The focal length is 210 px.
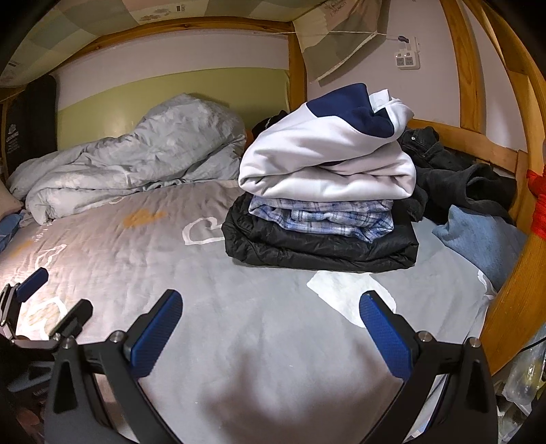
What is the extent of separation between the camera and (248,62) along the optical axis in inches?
37.84

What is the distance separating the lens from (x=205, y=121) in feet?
2.303

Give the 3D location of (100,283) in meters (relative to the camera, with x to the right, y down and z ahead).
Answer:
(-0.264, 0.081, 0.236)

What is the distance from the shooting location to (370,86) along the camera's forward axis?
641mm

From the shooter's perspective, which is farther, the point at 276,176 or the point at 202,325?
the point at 276,176

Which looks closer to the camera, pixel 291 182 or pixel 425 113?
pixel 291 182

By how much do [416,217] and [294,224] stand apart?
0.299 meters

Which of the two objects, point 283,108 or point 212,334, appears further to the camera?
point 283,108

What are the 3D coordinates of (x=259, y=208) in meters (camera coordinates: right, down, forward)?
(-0.016, -0.029, 0.268)

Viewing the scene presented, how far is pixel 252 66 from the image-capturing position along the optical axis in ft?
3.223

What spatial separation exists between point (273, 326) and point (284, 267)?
3.75 inches

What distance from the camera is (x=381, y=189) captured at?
0.215 meters

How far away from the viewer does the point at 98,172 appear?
1.932 feet

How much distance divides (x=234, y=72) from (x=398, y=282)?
1.298 m

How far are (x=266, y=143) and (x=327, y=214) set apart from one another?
0.357 feet

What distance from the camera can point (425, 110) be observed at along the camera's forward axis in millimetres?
467

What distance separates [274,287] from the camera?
0.811ft

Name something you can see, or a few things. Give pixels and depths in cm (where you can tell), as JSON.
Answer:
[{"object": "blue plaid shirt", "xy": [324, 213], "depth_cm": 24.5}, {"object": "wooden rail", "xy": [505, 307]}, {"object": "black jacket", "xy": [317, 244], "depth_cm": 25.8}, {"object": "blue garment", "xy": [485, 239]}]
